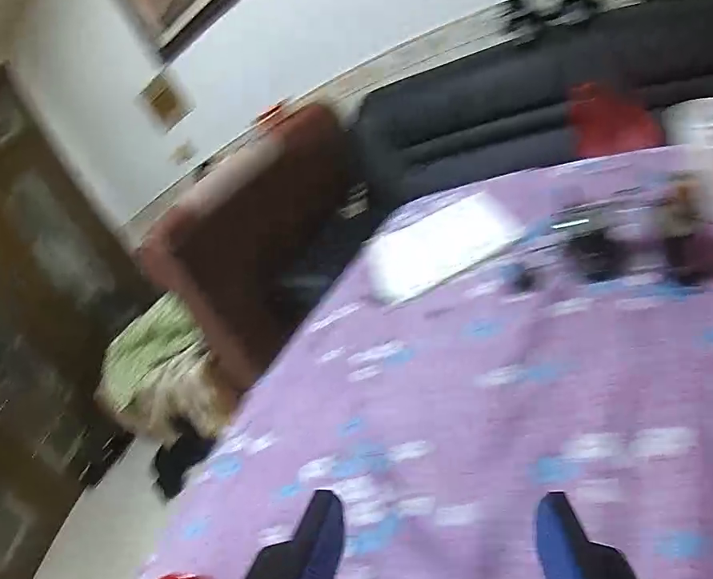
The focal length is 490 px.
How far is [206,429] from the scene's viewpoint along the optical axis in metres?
2.01

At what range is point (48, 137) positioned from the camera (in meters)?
2.88

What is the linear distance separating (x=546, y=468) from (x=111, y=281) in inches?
135.69

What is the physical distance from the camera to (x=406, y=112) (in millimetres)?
1606

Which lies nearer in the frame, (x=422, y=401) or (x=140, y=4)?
(x=422, y=401)

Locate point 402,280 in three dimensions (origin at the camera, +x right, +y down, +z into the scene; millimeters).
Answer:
(56, -11, 601)

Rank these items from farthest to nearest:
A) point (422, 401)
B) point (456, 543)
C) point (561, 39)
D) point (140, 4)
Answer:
point (140, 4) → point (561, 39) → point (422, 401) → point (456, 543)

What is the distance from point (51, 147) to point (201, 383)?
2.41 metres

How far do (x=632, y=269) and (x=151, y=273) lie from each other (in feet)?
4.59

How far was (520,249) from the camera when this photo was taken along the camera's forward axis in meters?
0.53

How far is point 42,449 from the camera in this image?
8.314ft

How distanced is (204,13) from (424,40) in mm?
1041

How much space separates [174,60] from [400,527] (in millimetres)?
2489

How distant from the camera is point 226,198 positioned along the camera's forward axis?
151.3cm

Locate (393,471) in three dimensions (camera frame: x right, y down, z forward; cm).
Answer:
(2.7, 14.0, 36.2)

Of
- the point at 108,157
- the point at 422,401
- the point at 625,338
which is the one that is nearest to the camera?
the point at 625,338

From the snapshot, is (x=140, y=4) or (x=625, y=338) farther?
(x=140, y=4)

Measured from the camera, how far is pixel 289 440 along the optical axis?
46.8cm

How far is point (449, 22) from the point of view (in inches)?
61.18

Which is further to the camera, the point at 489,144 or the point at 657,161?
the point at 489,144

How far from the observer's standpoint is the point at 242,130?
7.565 feet

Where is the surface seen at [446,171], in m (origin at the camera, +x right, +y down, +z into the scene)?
(0.281, -0.388, 1.551)

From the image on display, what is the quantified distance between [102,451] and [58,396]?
486 mm
